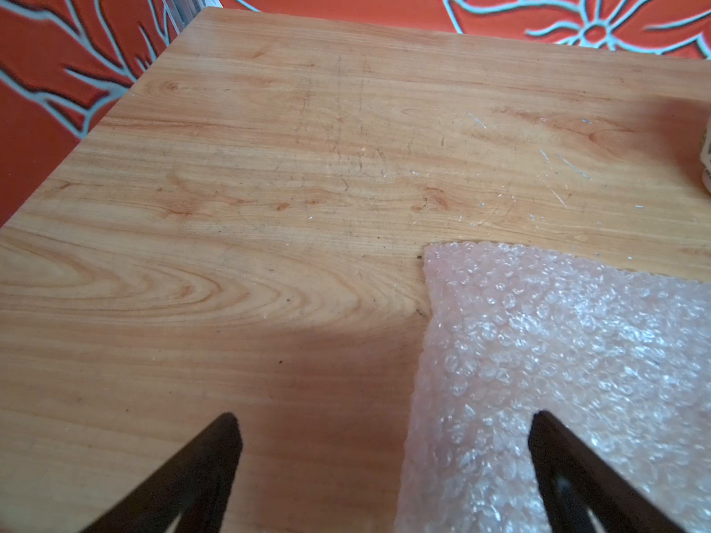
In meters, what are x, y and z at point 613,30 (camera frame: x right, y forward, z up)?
(0.302, 0.319, 0.259)

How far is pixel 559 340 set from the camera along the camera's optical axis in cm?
15.9

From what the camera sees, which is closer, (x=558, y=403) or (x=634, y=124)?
(x=558, y=403)

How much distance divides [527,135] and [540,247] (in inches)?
4.47

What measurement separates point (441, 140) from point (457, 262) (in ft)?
0.37

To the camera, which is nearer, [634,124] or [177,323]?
[177,323]

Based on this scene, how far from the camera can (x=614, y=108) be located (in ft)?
0.86

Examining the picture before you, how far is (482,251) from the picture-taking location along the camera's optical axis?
19.1 centimetres

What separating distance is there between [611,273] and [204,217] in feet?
0.89

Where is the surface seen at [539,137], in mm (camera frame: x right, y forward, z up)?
(160, 244, 104)

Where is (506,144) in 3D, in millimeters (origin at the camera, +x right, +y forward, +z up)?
(128, 241, 97)

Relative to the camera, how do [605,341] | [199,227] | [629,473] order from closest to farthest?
[629,473] < [605,341] < [199,227]

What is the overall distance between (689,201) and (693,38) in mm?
261

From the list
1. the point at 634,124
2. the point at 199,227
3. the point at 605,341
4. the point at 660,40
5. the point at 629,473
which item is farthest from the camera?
the point at 660,40

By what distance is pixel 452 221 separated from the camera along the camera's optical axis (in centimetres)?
20.4

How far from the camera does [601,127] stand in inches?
9.72

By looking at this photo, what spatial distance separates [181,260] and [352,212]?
113 mm

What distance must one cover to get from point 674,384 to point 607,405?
4.1cm

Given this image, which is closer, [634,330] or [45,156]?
[634,330]

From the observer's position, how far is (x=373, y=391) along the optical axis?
0.507ft

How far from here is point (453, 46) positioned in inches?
12.77

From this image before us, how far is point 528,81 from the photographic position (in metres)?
0.29

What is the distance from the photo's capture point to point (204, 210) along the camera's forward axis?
219 mm
